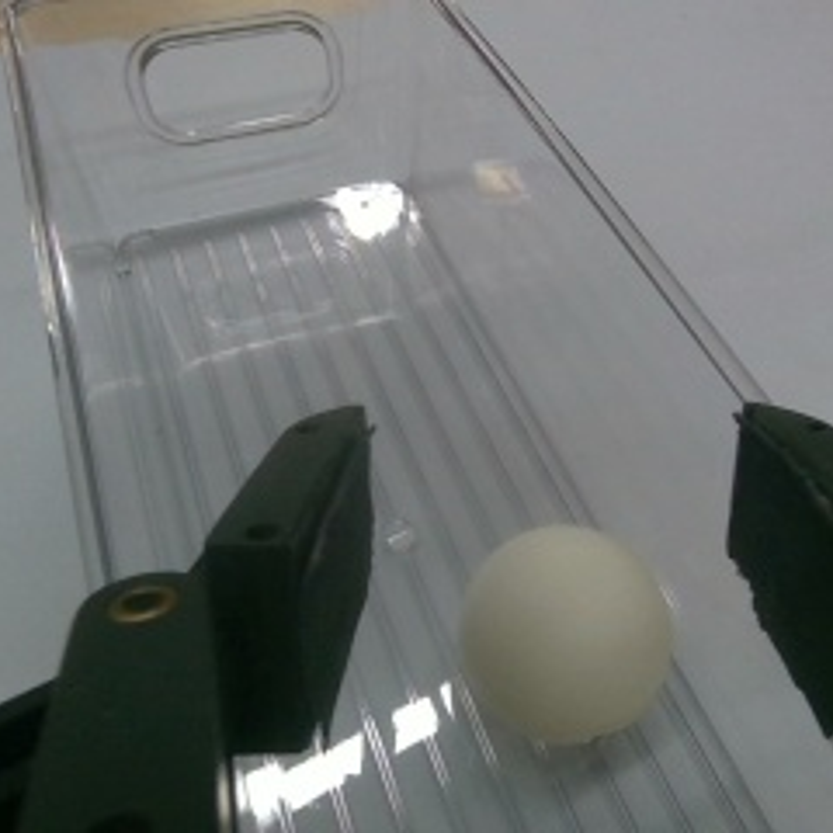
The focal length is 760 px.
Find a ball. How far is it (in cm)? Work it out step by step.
Position in the image: (567, 633)
Edge pixels: (569, 525), (569, 744)
Span in the image = 744 - 525 = 219 px
Actual span ≈ 4.0 cm
Distance from the camera = focal length × actual span / span in the image = 760 × 4.0 / 219 = 13.9 cm
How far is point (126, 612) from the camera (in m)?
0.07
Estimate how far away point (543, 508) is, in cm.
18.9
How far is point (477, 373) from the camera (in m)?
0.21
